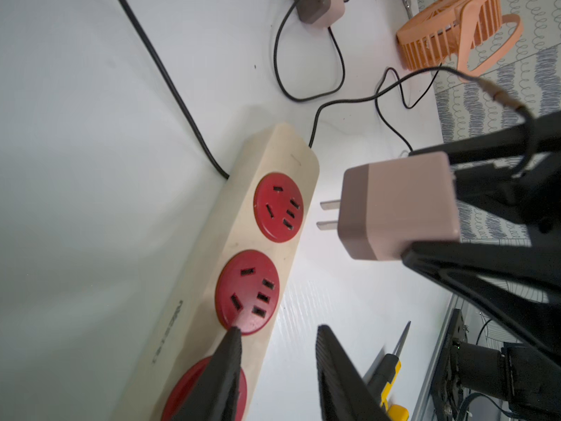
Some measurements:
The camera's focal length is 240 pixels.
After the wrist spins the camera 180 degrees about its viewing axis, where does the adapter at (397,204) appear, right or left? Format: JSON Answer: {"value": "left"}
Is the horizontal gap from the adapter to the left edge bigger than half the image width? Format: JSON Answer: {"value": "yes"}
